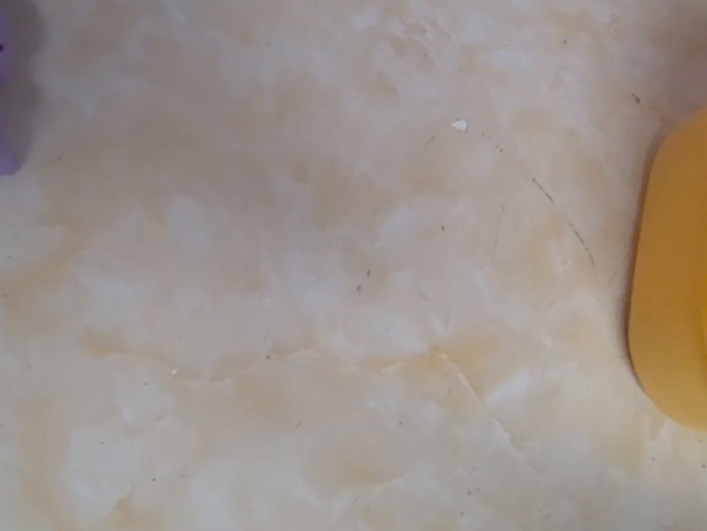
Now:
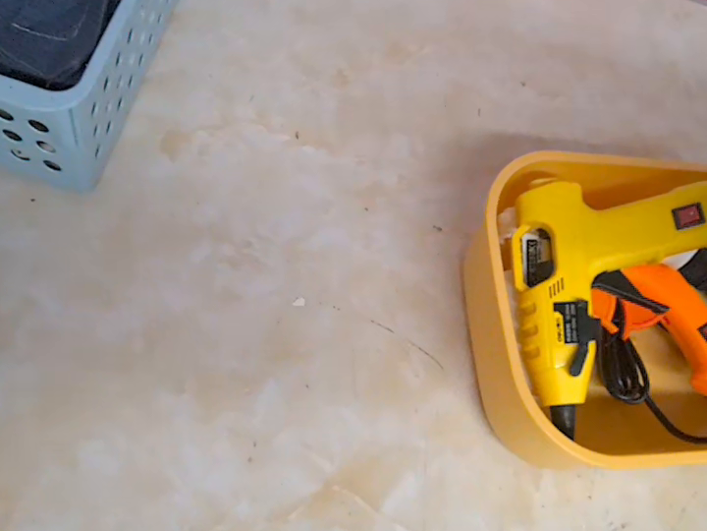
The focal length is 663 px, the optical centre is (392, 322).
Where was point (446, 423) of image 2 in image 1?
[580, 328]
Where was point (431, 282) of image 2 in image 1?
[611, 160]
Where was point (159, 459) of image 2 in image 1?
[258, 249]
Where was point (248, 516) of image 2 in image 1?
[341, 352]
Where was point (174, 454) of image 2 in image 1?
[276, 250]
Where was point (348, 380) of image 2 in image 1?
[489, 237]
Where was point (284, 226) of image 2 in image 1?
[468, 25]
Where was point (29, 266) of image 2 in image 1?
out of view
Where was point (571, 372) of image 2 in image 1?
out of view
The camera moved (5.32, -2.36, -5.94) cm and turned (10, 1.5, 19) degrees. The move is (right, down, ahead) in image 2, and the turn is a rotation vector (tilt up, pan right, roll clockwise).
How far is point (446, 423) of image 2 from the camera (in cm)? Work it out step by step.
Match in image 1: (580, 328)
Lens distortion: small
Without the rotation = (580, 328) rotated by (-10, -1.5, -19) degrees = (574, 383)
Shift in x = 574 - 446 = 128 px
Pixels from centre = 574 - 392 = 182 px
Depth = (focal length × move right - pixels from centre × move ahead) / shift = (663 × 5.32 - 182 × (-5.94)) / 128 = (3527.16 - (-1081.08)) / 128 = 4608.24 / 128 = 36.0 cm
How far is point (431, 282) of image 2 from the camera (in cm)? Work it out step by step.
Match in image 1: (611, 160)
Lens distortion: small, but non-square pixels can throw off triangulation
Depth ≈ 38.6 cm
